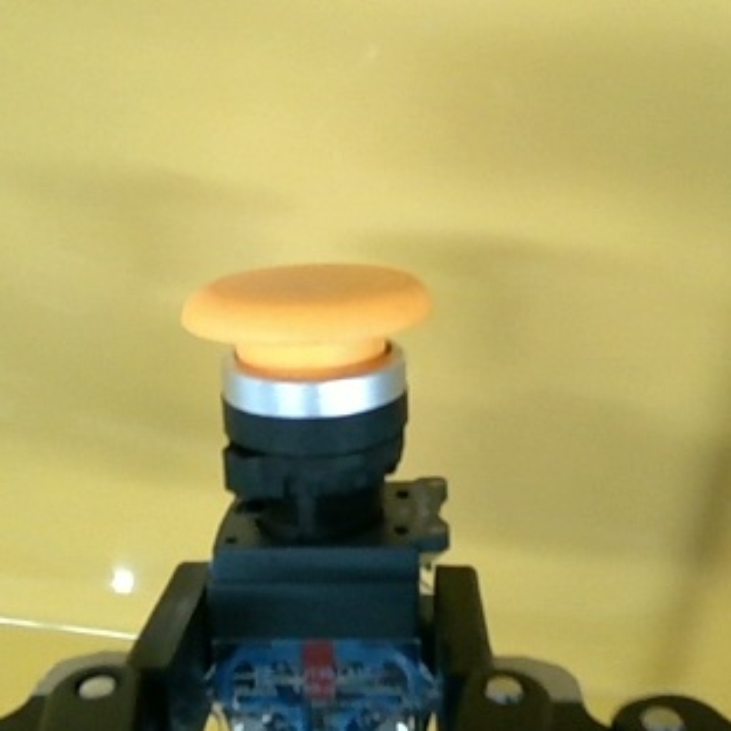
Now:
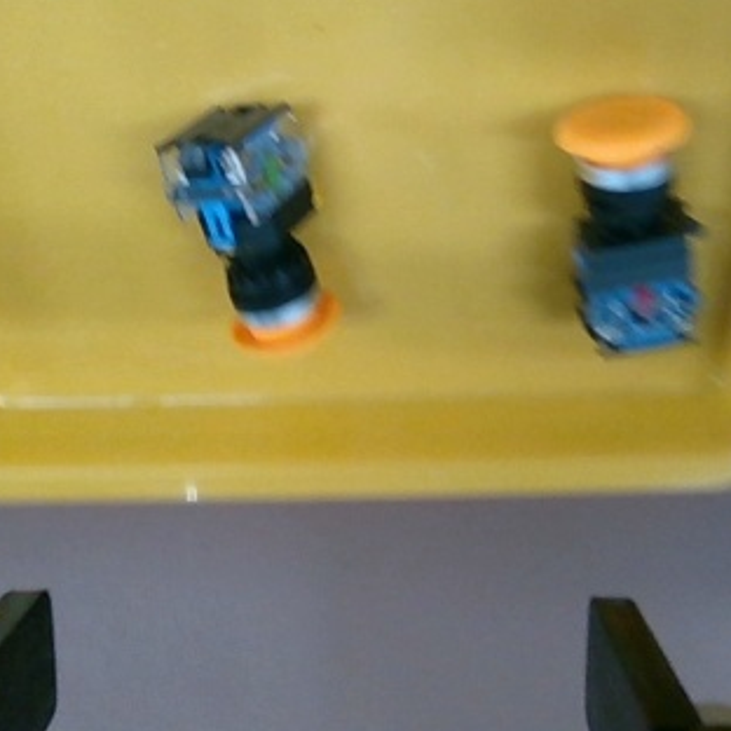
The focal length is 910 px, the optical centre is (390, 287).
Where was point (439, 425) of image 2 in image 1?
hidden
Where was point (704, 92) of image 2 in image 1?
[689, 329]
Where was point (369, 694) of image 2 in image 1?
out of view
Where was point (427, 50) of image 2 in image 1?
[315, 219]
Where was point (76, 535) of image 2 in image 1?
out of view
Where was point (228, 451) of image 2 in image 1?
out of view
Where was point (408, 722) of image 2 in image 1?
out of view
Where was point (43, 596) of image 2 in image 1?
on the gripper
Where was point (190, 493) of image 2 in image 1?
out of view
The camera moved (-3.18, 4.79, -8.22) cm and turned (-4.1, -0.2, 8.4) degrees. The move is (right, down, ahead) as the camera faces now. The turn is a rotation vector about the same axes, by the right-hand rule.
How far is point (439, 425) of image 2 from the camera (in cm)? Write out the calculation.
Match in image 1: hidden, so can't triangulate
Depth ≈ 34.0 cm
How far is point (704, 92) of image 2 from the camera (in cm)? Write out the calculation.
Match in image 1: (689, 329)
Lens distortion: small
Corrected for the turn = (689, 329) rotated by (4.1, 0.2, -8.4) degrees = (691, 220)
Parallax in y = 220 - 92 = 128 px
Pixels from centre = 220 - 287 = -67 px
Depth = (focal length · move down - pixels from centre · move ahead) / parallax = (910 · 4.79 - (-67) · (-8.22)) / 128 = (4358.9 - 550.74) / 128 = 3808.16 / 128 = 29.8 cm
